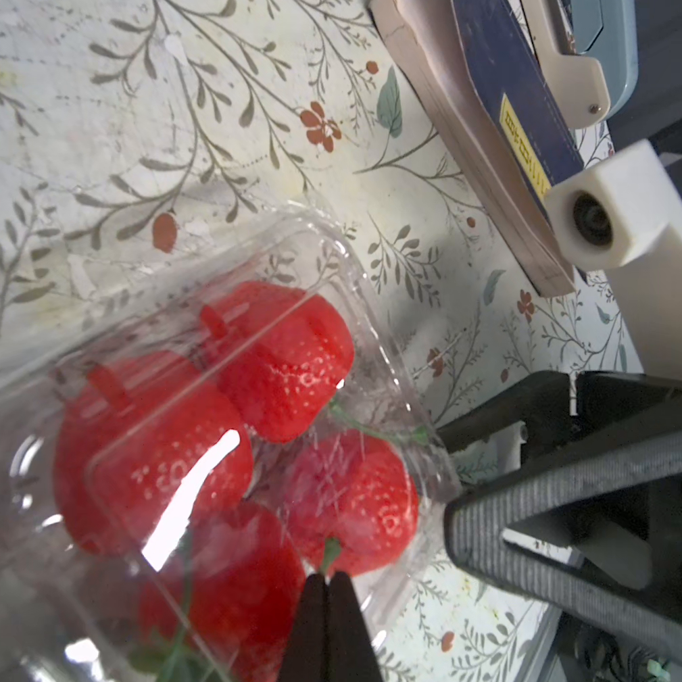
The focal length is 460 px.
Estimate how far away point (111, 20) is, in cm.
12.6
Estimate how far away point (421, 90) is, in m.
0.217
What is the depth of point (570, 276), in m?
0.264
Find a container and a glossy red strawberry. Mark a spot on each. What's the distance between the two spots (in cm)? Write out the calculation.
Container: at (187, 539), depth ≈ 9.0 cm
Glossy red strawberry: at (349, 488), depth ≈ 10.8 cm
Gap across the image ≈ 3.3 cm
Depth gap = 10.8 - 9.0 = 1.8 cm
Total distance = √(gap across the image² + depth gap²) = √(3.3² + 1.8²) = 3.8 cm
